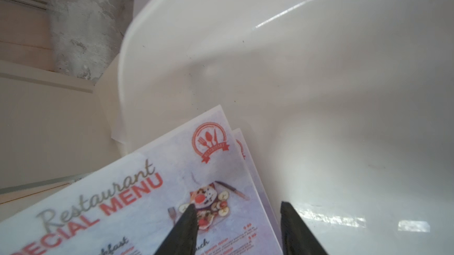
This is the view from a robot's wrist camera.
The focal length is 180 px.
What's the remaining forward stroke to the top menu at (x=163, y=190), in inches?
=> 0.9 inches
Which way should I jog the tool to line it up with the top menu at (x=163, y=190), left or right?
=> left
